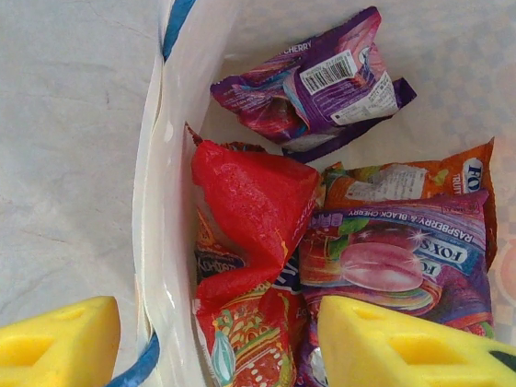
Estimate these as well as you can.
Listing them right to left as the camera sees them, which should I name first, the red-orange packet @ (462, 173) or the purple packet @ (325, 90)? The red-orange packet.
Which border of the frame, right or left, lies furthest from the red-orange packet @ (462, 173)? Left.
